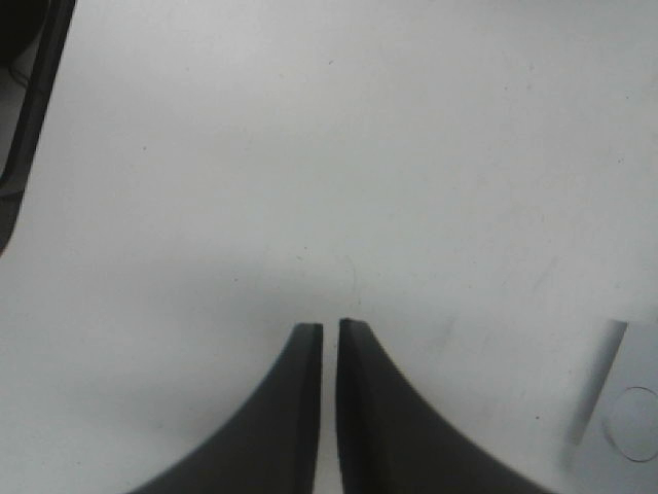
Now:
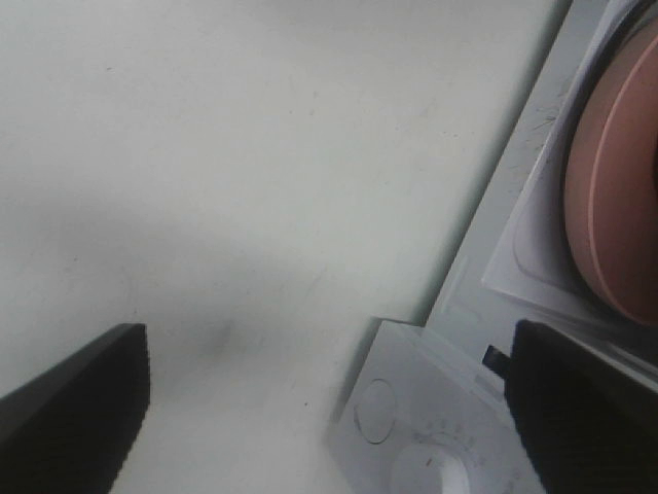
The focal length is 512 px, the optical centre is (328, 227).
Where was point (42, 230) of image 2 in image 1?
[280, 219]
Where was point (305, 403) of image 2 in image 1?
[538, 418]
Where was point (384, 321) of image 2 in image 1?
[629, 325]
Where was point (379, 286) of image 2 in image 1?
[618, 282]
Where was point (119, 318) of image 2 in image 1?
[346, 309]
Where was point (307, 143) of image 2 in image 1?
[528, 120]
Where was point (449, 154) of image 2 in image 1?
out of view
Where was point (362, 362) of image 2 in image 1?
[602, 373]
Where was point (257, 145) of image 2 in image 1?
[474, 126]
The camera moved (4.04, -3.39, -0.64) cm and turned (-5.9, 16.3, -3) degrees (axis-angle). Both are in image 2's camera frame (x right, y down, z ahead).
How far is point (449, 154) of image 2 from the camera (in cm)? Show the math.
Match in image 1: out of view, so can't triangulate
Depth ≈ 33.4 cm
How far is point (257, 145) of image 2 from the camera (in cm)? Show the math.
Match in image 1: (474, 126)
Lens distortion: small
Corrected for the turn = (474, 126) rotated by (5.9, -16.3, 3) degrees = (333, 79)
Disparity in x = 333 − 257 = 76 px
Pixels from centre = 333 − 328 = 5 px
Depth = (focal length × move right − pixels from centre × move ahead) / disparity = (512 × 4.04 − 5 × (-0.64)) / 76 = (2068.48 − (-3.2)) / 76 = 2071.68 / 76 = 27.3 cm
